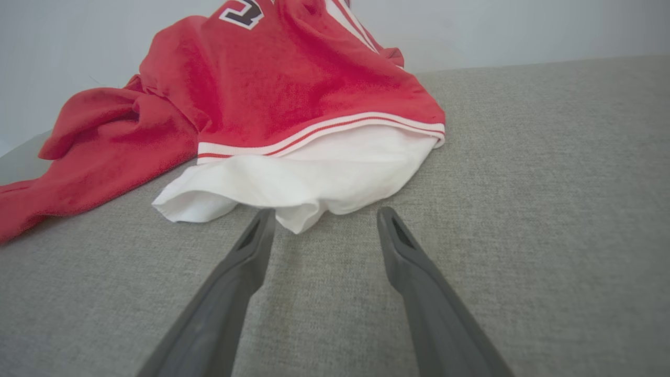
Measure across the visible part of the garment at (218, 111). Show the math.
Physical span ≈ 28.1 cm
Edges: (55, 125), (428, 94)
Apparent span = √((428 − 55)² + (125 − 94)²) = 374 px
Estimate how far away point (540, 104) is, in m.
0.164
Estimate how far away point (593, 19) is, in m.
0.291
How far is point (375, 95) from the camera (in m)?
0.184
